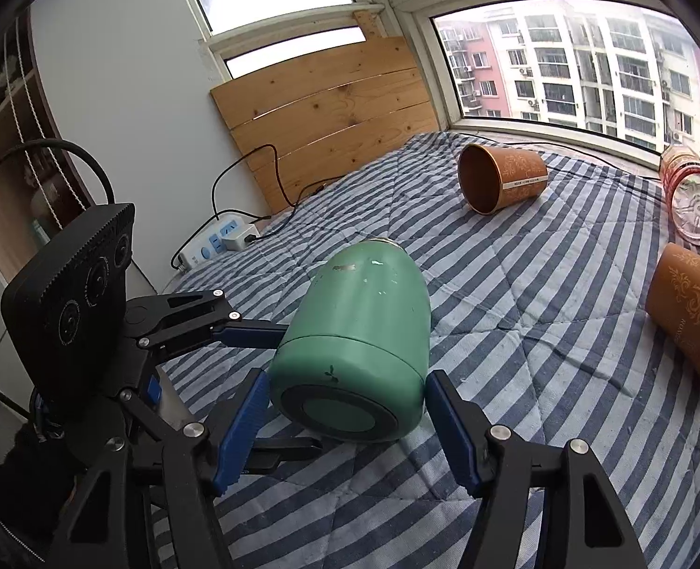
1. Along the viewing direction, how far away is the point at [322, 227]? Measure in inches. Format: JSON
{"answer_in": 14.5}
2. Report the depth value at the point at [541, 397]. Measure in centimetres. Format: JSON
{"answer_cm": 12.4}
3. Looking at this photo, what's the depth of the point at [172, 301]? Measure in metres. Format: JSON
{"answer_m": 0.177}
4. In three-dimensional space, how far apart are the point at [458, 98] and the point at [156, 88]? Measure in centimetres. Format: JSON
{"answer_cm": 67.2}
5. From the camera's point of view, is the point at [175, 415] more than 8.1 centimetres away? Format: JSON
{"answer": true}
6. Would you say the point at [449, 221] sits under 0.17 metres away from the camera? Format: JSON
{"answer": false}
